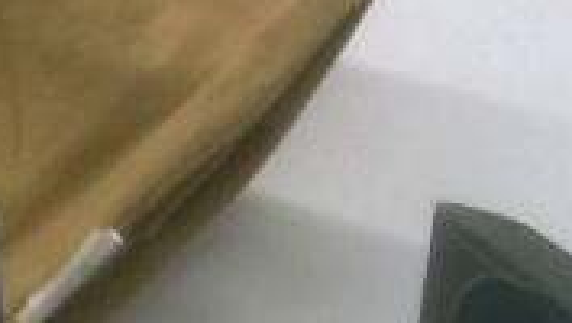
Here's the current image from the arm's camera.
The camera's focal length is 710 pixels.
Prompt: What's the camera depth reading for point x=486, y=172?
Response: It's about 26.5 centimeters away.

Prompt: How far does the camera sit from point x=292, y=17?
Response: 17.0 centimeters, roughly.

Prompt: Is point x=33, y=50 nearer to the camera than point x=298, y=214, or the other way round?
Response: Point x=33, y=50 is closest.

